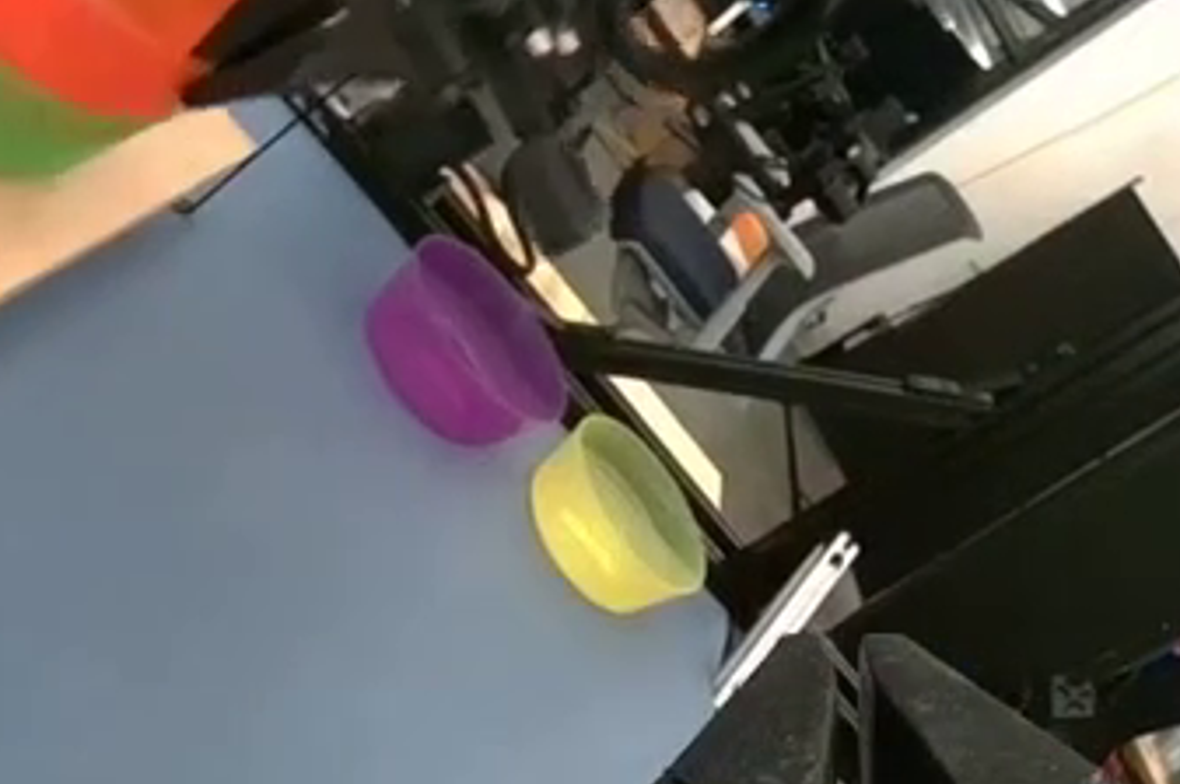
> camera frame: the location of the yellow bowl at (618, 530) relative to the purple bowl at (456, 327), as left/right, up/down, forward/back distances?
3.4 inches right, 4.4 inches down, 0.8 inches forward
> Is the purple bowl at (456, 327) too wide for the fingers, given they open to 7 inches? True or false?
false
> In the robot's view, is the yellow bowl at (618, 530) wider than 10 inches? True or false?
false
